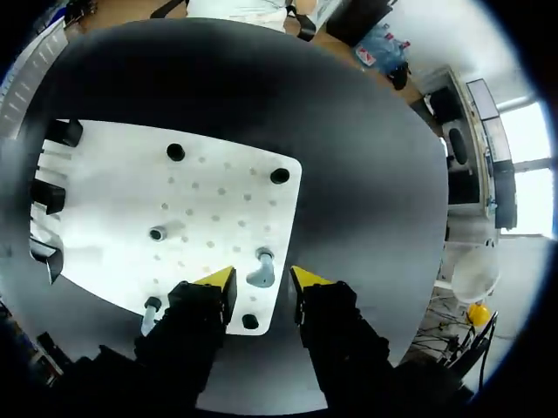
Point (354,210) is 0.0 centimeters above the work surface.
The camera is 14.4 centimeters above the work surface.
